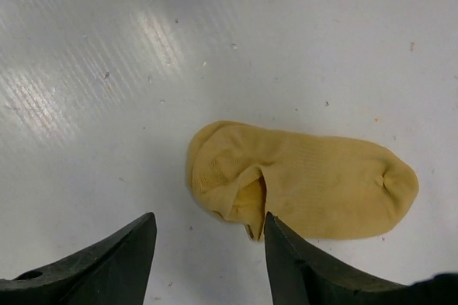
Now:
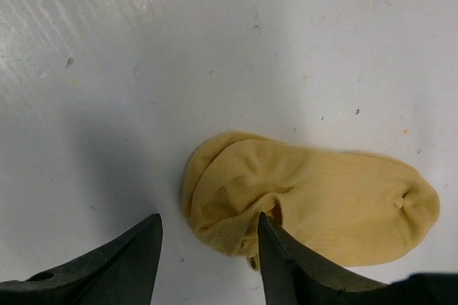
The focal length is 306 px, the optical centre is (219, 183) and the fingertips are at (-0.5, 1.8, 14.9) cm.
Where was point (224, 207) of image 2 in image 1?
[218, 176]
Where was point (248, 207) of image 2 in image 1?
[236, 176]
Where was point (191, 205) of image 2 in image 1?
[192, 174]
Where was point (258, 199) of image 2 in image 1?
[245, 169]
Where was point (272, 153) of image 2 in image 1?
[254, 134]
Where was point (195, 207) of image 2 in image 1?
[195, 175]
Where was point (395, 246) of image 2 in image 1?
[381, 219]
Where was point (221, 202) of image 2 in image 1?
[215, 172]
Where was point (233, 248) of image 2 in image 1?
[226, 210]
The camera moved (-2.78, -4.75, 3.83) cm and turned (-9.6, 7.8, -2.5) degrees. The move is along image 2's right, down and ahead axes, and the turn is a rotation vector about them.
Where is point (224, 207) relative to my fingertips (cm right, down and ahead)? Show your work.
In image 1: (218, 176)
Lens distortion: small
With the camera's turn undone = (218, 176) rotated by (9.6, -7.8, 2.5) degrees = (177, 123)
Disparity in y = 123 - 207 = -84 px
Pixels from centre = 123 - 183 = -60 px
Depth = (focal length · move down - pixels from centre · move ahead) / disparity = (306 · (-4.75) - (-60) · 3.83) / (-84) = (-1453.5 - (-229.8)) / (-84) = -1223.7 / (-84) = 14.6 cm
Right of the camera = (x - centre x) · depth / focal length = (224 - 219) · 14.6 / 306 = 0.2 cm
Down from the camera = (y - centre y) · depth / focal length = (207 - 183) · 14.6 / 306 = 1.1 cm
Offset = (right, down, depth) - fingertips = (0.2, 1.1, 14.6) - (-0.5, 1.8, 14.9) = (0.7, -0.7, -0.3) cm
Between the fingers? yes
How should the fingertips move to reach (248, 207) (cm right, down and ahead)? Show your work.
In image 1: (236, 176)
Lens distortion: small
With the camera's turn undone = (236, 176) rotated by (9.6, -7.8, 2.5) degrees = (196, 124)
Disparity in y = 124 - 207 = -83 px
Pixels from centre = 124 - 183 = -59 px
Depth = (focal length · move down - pixels from centre · move ahead) / disparity = (306 · (-4.75) - (-59) · 3.83) / (-83) = (-1453.5 - (-225.97)) / (-83) = -1227.53 / (-83) = 14.8 cm
Right of the camera = (x - centre x) · depth / focal length = (248 - 219) · 14.8 / 306 = 1.4 cm
Down from the camera = (y - centre y) · depth / focal length = (207 - 183) · 14.8 / 306 = 1.2 cm
Offset = (right, down, depth) - fingertips = (1.4, 1.2, 14.8) - (-0.5, 1.8, 14.9) = (1.9, -0.6, -0.1) cm
Between the fingers? yes
